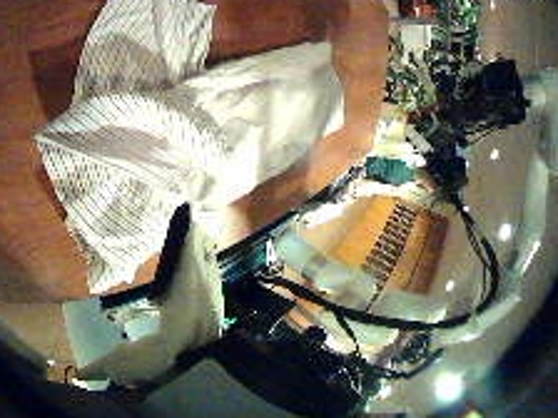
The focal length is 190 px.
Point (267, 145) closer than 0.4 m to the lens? Yes.
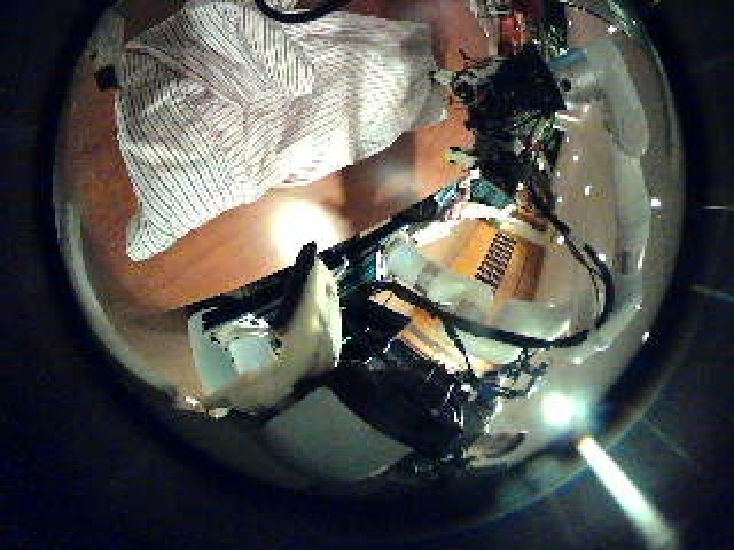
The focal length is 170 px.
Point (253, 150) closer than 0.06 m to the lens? No.
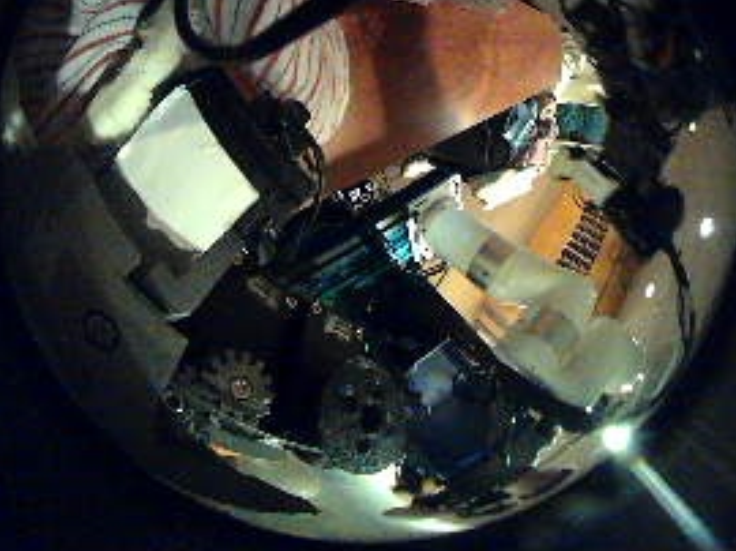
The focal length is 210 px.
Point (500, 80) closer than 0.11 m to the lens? No.
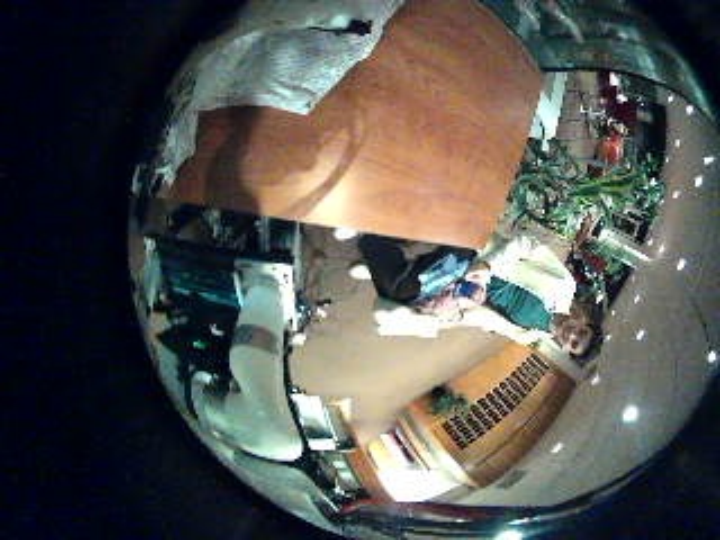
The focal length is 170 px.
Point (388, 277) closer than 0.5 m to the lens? No.
